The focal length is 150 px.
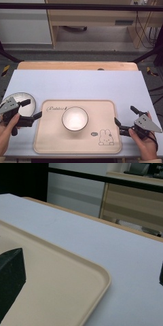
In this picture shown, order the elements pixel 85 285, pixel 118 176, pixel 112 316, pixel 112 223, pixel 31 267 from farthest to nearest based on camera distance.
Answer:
pixel 118 176 > pixel 112 223 > pixel 31 267 > pixel 85 285 > pixel 112 316

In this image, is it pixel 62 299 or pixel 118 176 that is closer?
pixel 62 299

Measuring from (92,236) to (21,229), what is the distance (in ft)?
0.549

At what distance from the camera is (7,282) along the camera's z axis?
0.069 metres

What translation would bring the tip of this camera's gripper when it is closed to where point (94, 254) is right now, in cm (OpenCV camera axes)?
(1.8, 1.3, 18.4)

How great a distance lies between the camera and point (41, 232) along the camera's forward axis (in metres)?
0.355

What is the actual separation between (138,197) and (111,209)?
0.906 ft

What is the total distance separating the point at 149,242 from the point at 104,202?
116.6 centimetres

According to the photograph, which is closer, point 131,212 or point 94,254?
point 94,254

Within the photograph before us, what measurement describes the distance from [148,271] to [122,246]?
0.093 m

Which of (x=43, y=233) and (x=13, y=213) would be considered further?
(x=13, y=213)

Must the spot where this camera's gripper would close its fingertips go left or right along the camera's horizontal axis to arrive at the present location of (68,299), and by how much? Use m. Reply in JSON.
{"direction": "left", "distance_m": 0.023}

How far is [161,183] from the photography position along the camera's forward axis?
1.120 metres

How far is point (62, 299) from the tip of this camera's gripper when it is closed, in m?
0.104

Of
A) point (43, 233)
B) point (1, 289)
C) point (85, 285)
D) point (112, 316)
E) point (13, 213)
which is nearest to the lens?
point (1, 289)

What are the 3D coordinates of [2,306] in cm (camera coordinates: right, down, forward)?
(-3.6, 2.8, 6.6)

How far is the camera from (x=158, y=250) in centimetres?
34.7

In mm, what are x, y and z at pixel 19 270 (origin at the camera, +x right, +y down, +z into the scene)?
(-34, 14, 80)

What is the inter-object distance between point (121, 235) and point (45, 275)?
0.249 meters

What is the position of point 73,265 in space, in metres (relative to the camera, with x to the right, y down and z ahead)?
(-0.013, 0.036, 0.254)

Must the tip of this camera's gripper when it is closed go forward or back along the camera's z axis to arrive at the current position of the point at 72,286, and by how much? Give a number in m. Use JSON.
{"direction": "forward", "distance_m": 0.097}

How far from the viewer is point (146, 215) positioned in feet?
4.298

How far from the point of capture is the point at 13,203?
539mm

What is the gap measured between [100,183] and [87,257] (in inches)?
50.12

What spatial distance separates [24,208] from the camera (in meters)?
0.508

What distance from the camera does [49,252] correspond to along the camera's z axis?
0.280 meters

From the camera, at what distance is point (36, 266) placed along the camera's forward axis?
23.9 cm
